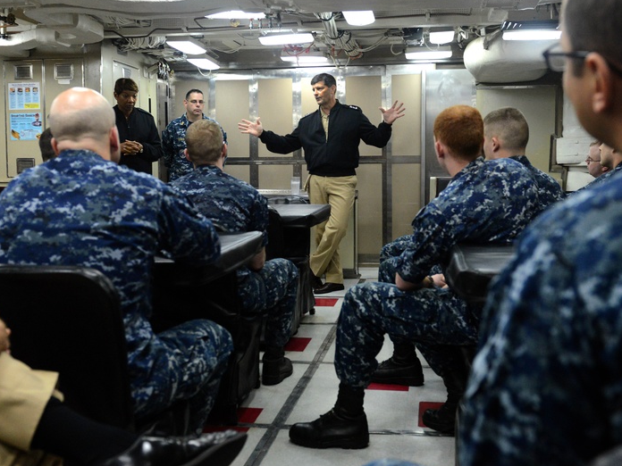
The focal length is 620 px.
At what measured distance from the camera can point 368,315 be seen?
251 centimetres

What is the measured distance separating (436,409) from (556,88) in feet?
18.0

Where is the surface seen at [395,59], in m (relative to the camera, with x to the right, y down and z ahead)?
(1.03, -2.12, 7.49)

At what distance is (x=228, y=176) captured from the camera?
314 cm

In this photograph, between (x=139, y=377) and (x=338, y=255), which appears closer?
(x=139, y=377)

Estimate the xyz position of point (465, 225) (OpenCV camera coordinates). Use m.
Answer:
(0.57, -0.03, 2.27)

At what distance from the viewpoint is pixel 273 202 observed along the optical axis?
535 cm

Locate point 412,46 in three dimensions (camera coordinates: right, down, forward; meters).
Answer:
(1.19, -2.19, 7.19)

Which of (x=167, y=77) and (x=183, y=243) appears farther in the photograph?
(x=167, y=77)

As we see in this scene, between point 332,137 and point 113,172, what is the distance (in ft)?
14.0

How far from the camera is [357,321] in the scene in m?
2.55

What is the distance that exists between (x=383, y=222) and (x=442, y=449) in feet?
17.0

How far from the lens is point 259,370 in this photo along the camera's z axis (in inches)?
135

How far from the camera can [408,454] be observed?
256 cm

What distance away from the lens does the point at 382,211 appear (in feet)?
25.1

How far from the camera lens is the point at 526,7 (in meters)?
4.92

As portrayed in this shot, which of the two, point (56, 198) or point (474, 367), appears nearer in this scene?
point (474, 367)

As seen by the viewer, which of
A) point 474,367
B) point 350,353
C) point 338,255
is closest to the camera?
point 474,367

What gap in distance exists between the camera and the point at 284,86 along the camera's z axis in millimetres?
7902

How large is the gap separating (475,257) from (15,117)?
22.6 ft

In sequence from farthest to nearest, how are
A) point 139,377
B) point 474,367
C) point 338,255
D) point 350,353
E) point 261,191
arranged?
point 261,191 → point 338,255 → point 350,353 → point 139,377 → point 474,367

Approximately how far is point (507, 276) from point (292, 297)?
2710 mm

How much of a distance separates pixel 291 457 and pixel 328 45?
5.27 metres
